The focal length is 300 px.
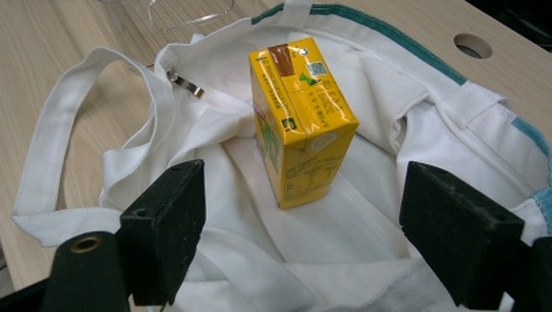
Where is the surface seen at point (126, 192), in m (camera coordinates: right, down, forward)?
(-0.095, 0.023, 0.187)

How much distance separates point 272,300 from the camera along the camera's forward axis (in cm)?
13.6

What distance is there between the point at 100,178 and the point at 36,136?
63mm

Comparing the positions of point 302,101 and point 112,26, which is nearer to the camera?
point 302,101

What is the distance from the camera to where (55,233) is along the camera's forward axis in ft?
0.556

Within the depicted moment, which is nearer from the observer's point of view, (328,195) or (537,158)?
(537,158)

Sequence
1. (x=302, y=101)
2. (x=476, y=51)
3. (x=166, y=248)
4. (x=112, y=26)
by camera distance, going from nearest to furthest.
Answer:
1. (x=166, y=248)
2. (x=302, y=101)
3. (x=112, y=26)
4. (x=476, y=51)

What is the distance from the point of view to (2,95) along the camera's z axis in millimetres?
269

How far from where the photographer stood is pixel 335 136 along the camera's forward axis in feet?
0.504

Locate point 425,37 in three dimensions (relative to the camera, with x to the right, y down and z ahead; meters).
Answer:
(0.191, -0.151, 0.378)

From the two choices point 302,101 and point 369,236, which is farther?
point 369,236

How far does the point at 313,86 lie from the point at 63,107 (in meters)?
0.224

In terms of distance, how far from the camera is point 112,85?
0.286 metres

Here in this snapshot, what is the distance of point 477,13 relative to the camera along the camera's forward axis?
417mm

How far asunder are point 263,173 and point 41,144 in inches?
7.07

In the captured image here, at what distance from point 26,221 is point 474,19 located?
534 mm

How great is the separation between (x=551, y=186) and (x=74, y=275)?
185 millimetres

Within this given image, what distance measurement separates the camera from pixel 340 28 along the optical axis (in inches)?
10.69

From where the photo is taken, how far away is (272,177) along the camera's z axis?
216 mm

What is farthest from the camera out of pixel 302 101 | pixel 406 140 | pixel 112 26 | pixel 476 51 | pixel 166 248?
pixel 476 51

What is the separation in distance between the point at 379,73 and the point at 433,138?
0.069 metres

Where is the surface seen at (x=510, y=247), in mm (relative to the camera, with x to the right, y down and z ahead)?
(50, 19, 63)

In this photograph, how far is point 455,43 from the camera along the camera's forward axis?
14.82 inches
